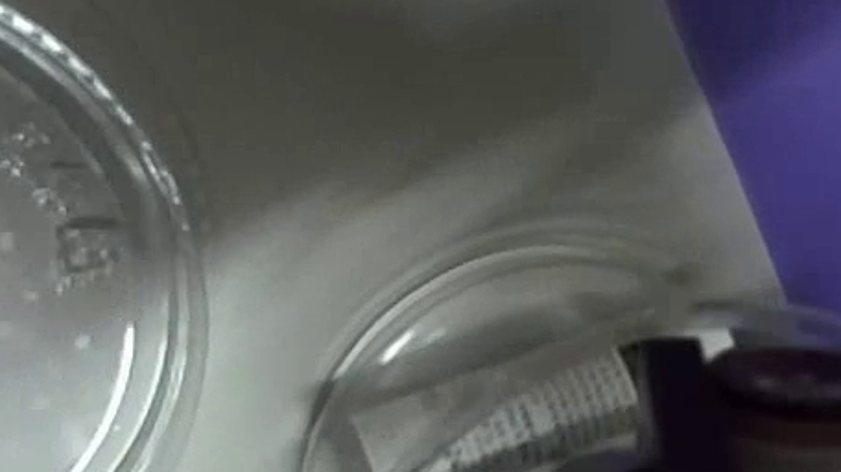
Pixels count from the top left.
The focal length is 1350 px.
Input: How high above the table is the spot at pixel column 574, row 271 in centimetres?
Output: Its height is 0.0 cm.
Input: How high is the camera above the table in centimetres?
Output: It's 23.9 cm up.
